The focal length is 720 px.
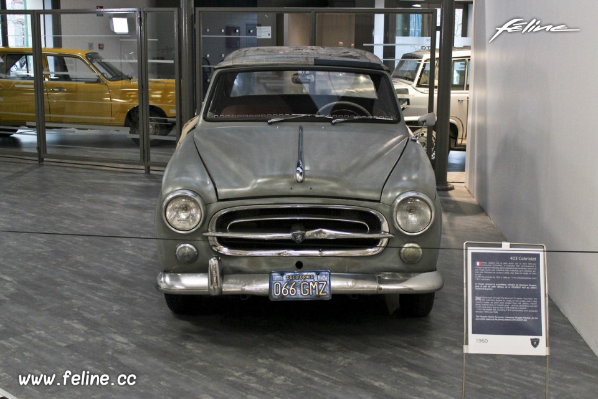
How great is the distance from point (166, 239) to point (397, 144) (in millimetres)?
1671

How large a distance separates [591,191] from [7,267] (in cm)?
447

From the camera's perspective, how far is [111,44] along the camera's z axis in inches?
460

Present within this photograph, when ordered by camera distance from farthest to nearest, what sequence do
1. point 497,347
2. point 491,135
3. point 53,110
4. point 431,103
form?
point 53,110, point 431,103, point 491,135, point 497,347

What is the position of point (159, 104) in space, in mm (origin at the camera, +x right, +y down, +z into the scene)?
(-2263, -1544, 11656)

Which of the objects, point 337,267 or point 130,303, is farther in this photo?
point 130,303

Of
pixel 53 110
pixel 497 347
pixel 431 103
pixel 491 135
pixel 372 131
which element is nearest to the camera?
pixel 497 347

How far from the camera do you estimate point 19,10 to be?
1224 centimetres

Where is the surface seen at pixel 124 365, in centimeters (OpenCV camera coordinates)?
(-97, 92, 398)

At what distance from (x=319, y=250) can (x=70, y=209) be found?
4.91 m

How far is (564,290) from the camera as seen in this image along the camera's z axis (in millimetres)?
4840

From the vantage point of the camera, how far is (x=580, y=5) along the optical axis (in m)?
4.61

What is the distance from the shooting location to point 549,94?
5.39 m

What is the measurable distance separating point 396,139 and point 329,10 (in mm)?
5671

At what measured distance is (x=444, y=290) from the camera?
5422 mm

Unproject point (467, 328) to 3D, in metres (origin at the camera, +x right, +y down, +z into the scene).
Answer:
(0.77, 0.59, 3.28)

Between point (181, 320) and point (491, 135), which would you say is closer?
point (181, 320)

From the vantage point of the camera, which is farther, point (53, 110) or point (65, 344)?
point (53, 110)

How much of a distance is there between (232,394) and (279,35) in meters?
8.65

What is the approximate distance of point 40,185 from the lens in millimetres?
9891

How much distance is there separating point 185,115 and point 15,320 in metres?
6.18

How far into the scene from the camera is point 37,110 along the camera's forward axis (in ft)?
39.7

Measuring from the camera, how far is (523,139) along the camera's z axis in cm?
628
